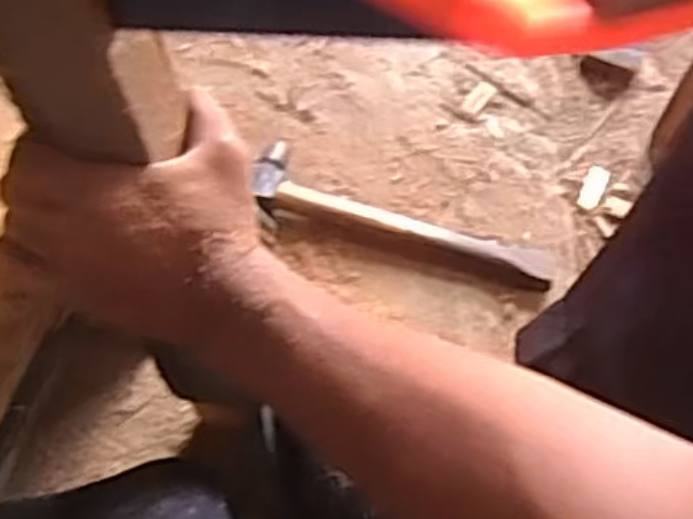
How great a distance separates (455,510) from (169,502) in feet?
0.870

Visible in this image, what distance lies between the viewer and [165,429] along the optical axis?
2.001 ft

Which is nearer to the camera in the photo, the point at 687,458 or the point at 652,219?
the point at 687,458

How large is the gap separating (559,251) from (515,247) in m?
0.050

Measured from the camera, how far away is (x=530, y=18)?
27.8 centimetres

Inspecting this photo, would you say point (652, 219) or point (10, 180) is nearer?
point (10, 180)

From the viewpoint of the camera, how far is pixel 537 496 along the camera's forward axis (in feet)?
0.799

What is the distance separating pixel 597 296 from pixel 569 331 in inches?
0.87

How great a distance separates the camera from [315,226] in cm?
70.5

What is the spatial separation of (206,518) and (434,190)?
36.3 cm

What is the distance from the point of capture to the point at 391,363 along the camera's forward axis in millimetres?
316

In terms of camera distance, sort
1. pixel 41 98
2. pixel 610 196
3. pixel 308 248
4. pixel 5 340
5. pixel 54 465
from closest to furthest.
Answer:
1. pixel 41 98
2. pixel 5 340
3. pixel 54 465
4. pixel 308 248
5. pixel 610 196

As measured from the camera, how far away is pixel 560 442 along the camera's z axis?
0.261m

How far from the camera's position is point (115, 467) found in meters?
0.595

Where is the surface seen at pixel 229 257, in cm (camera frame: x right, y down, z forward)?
(-5.2, -0.1, 39.8)

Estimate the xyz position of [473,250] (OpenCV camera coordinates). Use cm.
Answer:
(10.0, -0.7, 71.2)

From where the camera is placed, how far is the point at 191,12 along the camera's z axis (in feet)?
1.059

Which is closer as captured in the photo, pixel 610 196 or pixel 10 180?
pixel 10 180

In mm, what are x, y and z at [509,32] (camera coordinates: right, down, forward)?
(51, -71, 283)

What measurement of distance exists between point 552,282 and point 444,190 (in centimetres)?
11.9

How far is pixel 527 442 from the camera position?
26.2 cm

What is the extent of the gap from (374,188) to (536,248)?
0.141 metres

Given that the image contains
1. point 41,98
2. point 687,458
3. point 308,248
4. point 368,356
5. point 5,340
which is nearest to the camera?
point 687,458
